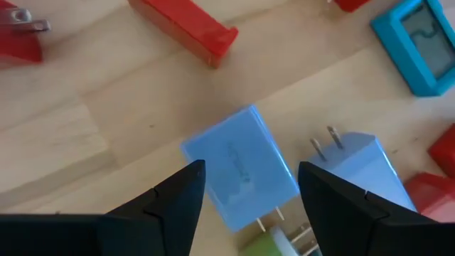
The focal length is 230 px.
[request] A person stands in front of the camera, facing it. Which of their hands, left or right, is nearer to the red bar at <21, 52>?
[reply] Right.
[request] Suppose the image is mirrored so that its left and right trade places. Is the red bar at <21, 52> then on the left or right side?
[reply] Right.
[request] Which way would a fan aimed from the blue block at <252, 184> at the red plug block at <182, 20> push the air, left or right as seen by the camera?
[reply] Left.
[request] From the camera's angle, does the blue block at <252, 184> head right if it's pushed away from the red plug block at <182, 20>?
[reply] Yes.
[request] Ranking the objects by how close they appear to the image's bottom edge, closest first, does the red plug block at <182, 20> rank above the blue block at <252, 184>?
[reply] No.
